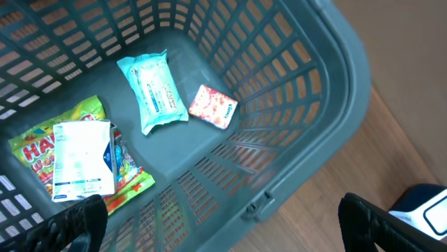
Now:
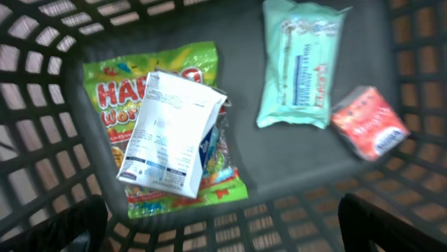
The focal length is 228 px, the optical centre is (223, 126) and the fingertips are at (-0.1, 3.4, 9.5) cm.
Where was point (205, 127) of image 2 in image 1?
[103, 145]
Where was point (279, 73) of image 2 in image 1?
[140, 97]
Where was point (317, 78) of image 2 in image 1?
[165, 91]
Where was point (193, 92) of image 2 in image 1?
[88, 126]
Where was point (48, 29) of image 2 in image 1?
out of view
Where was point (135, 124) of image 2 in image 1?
[55, 161]
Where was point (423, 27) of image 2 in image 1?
[207, 46]
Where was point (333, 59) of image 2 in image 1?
[170, 78]
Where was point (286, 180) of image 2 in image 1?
[181, 162]
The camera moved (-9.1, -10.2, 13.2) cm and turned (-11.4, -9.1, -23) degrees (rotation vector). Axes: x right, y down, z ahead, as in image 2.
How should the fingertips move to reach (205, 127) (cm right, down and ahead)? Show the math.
Match in image 1: (103, 145)
Lens distortion: small
Without the rotation = (103, 145) rotated by (11.4, 9.1, 23) degrees = (154, 61)
Disparity in y = 61 − 127 = -66 px
Pixels from centre = 61 − 126 = -65 px
Depth = (focal length × move down − pixels from centre × move ahead) ÷ disparity = (228 × (-10.2) − (-65) × 13.2) ÷ (-66) = (-2325.6 − (-858)) ÷ (-66) = -1467.6 ÷ (-66) = 22.2 cm
Right of the camera = (x − centre x) × depth ÷ focal length = (205 − 223) × 22.2 ÷ 228 = -1.8 cm
Down from the camera = (y − centre y) × depth ÷ focal length = (127 − 126) × 22.2 ÷ 228 = 0.1 cm
Offset = (right, down, depth) − fingertips = (-1.8, 0.1, 22.2) − (-0.1, 3.4, 9.5) = (-1.7, -3.3, 12.7) cm
Between the fingers? no
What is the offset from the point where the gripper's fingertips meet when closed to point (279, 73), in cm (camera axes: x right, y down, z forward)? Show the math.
Match in image 1: (140, 97)
Lens distortion: small
Without the rotation = (140, 97) rotated by (11.4, 9.1, 23) degrees = (202, 28)
Disparity in x = 202 − 279 = -77 px
Pixels from centre = 202 − 223 = -21 px
Depth = (focal length × move right − pixels from centre × move ahead) ÷ disparity = (228 × (-9.1) − (-21) × 13.2) ÷ (-77) = (-2074.8 − (-277.2)) ÷ (-77) = -1797.6 ÷ (-77) = 23.3 cm
Right of the camera = (x − centre x) × depth ÷ focal length = (279 − 223) × 23.3 ÷ 228 = 5.7 cm
Down from the camera = (y − centre y) × depth ÷ focal length = (73 − 126) × 23.3 ÷ 228 = -5.4 cm
Offset = (right, down, depth) − fingertips = (5.7, -5.4, 23.3) − (-0.1, 3.4, 9.5) = (5.8, -8.8, 13.8) cm
Between the fingers? no
